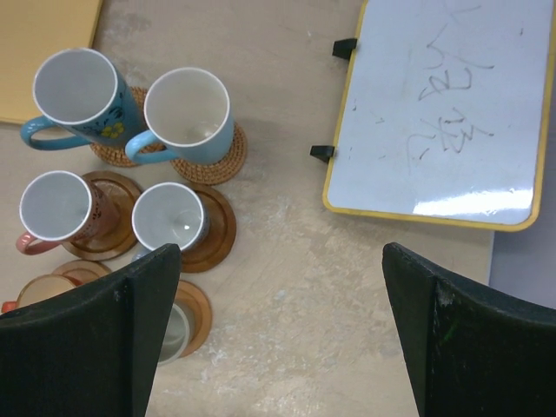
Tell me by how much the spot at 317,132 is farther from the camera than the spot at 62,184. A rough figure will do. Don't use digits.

Eleven centimetres

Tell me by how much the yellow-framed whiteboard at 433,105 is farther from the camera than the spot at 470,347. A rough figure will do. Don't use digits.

Twenty-nine centimetres

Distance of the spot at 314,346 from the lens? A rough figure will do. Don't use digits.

Forty centimetres

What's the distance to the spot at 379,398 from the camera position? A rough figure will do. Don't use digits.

Forty centimetres

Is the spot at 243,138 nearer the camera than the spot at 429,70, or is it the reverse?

The spot at 429,70

